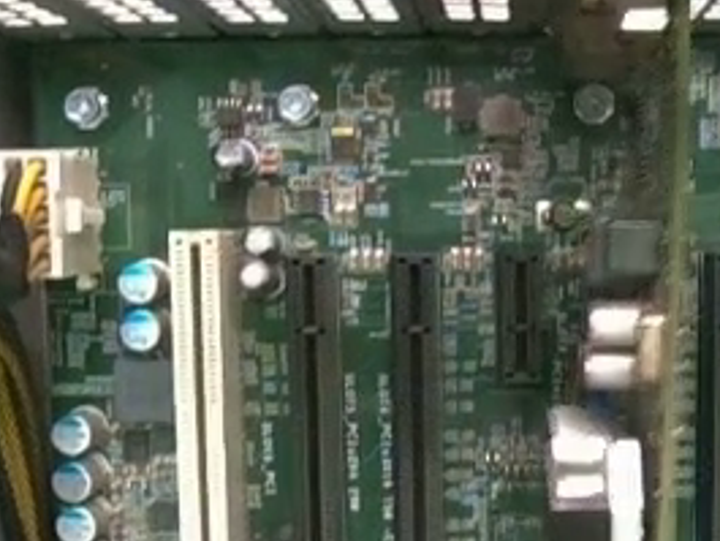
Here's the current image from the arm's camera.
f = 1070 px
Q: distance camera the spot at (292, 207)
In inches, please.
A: 8.7
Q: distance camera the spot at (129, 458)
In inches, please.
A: 8.8
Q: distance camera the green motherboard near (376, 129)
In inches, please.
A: 8.6
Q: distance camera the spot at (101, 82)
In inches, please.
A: 8.8
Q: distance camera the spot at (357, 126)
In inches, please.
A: 8.6
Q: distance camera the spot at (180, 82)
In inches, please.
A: 8.7
